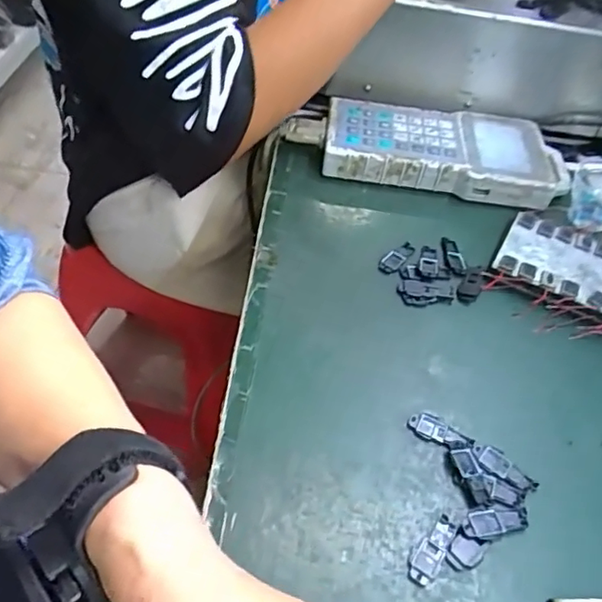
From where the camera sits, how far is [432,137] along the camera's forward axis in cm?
54.3

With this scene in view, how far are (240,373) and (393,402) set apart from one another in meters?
0.100

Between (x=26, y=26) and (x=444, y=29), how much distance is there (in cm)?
135.9

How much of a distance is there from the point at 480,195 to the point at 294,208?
0.543 ft

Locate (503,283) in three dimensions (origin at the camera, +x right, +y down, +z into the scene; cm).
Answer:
(15.4, -1.4, 45.0)

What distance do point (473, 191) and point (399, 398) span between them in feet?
0.746

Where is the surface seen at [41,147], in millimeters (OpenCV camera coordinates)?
(-721, -426, 1647)

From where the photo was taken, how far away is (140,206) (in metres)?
0.700

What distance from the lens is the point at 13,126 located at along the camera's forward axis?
1673mm

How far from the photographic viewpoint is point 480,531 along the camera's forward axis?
12.78 inches

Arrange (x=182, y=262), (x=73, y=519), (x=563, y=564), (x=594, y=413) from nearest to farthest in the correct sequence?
(x=73, y=519)
(x=563, y=564)
(x=594, y=413)
(x=182, y=262)

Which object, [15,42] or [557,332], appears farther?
[15,42]

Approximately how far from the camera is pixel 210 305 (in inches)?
30.49

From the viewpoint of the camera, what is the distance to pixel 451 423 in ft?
1.214

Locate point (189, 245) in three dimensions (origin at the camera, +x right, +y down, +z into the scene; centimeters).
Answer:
(-12.9, -6.4, 68.5)

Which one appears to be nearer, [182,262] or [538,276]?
[538,276]

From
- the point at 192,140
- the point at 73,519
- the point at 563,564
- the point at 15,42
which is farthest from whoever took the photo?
the point at 15,42

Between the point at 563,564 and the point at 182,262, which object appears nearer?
the point at 563,564

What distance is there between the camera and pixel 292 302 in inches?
16.81

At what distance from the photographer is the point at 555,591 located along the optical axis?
30.9cm

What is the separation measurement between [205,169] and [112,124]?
0.148m

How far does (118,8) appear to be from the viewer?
455 millimetres

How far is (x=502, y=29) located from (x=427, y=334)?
302 millimetres
